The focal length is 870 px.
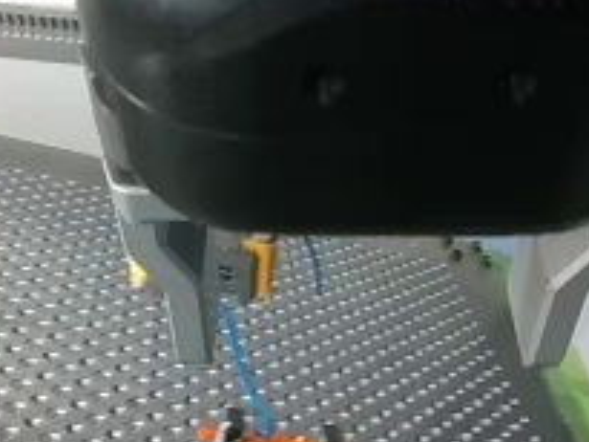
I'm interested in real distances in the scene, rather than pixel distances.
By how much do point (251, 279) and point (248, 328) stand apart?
7.73 inches

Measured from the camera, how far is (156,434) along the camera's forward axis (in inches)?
17.65

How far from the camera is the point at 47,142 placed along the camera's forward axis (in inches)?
30.23

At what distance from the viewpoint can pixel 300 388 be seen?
1.725ft

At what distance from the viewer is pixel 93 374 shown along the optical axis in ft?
1.58

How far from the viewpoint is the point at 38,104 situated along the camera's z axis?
75.6cm

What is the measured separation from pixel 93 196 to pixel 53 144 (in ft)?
0.34

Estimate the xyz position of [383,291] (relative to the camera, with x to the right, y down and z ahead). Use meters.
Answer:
(0.070, 0.055, 0.679)

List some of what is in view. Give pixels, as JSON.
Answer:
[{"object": "orange clip", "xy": [262, 440]}]

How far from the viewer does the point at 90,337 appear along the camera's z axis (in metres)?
0.51

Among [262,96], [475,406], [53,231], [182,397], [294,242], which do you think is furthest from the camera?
[294,242]

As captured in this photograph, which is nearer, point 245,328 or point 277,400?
point 277,400

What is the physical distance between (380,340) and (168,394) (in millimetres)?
182

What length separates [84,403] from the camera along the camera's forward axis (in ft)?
1.50

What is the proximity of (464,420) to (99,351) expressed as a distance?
22.9 centimetres

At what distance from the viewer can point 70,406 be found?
1.487 feet

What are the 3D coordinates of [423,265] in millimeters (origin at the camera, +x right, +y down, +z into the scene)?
(111, 38, 748)

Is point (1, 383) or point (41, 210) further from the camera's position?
point (41, 210)
